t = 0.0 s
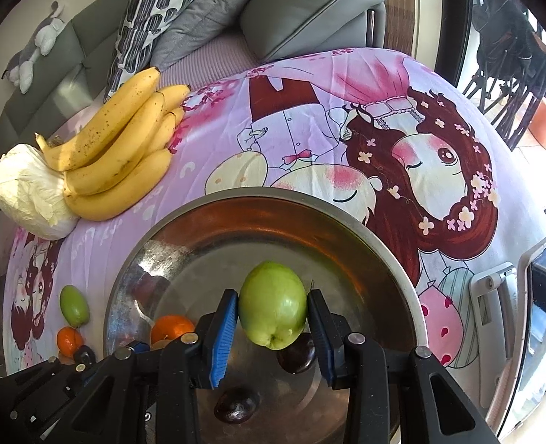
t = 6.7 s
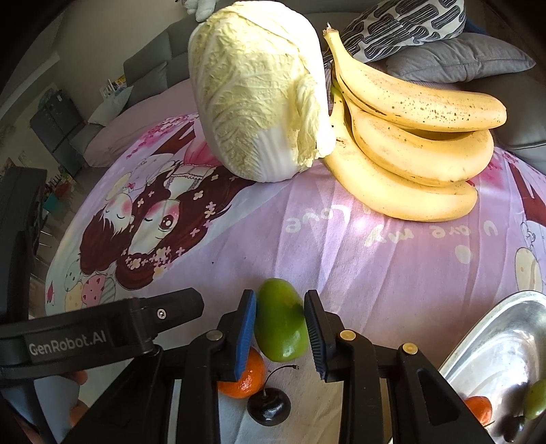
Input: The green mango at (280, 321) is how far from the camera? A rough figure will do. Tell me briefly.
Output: Around 112 millimetres.
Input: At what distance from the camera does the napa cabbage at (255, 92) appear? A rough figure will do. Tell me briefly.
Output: I'd estimate 102 millimetres.
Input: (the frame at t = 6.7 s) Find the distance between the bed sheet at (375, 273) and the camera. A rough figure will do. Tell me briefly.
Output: Around 139 millimetres.
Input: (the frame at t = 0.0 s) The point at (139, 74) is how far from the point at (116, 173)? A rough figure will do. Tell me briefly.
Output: The distance is about 111 millimetres.
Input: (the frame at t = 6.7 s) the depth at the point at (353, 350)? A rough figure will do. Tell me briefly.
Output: It's 66 millimetres away.
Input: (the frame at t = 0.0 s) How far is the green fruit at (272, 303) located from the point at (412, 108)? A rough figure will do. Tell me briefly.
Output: Straight line: 242 millimetres.
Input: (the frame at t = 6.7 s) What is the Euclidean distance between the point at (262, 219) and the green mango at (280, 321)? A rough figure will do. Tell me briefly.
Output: Estimated: 98 millimetres.
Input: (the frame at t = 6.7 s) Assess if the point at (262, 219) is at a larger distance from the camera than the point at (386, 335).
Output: yes
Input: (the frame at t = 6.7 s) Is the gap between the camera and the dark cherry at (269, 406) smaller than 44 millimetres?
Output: no
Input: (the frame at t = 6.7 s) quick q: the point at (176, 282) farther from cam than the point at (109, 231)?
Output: no
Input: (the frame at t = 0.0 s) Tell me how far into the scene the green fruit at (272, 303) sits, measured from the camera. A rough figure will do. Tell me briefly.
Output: It's about 100 millimetres away.
